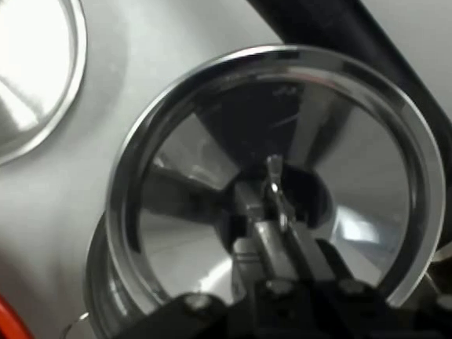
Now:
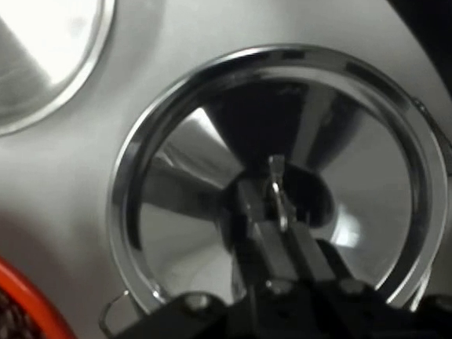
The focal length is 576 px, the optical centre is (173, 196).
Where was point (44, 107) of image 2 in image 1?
[19, 147]
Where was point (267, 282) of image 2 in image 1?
on the gripper
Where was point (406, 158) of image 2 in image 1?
moved
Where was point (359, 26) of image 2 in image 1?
hidden
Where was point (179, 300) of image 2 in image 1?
on the gripper
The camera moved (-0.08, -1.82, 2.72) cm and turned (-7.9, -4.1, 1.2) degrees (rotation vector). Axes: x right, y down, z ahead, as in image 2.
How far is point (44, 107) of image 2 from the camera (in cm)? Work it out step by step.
Match in image 1: (19, 147)
Lens distortion: small
Corrected for the turn = (19, 147) rotated by (7.9, 4.1, -1.2) degrees = (58, 70)
Disparity in y = 70 - 107 = -37 px
Pixels from centre = 70 - 196 = -126 px
Depth = (focal length × move down - pixels from centre × move ahead) / disparity = (576 × (-1.82) - (-126) × 2.72) / (-37) = (-1048.32 - (-342.72)) / (-37) = -705.6 / (-37) = 19.1 cm
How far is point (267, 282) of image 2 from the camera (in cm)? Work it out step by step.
Match in image 1: it moves with the camera, so can't triangulate
Estimated depth ≈ 13.2 cm
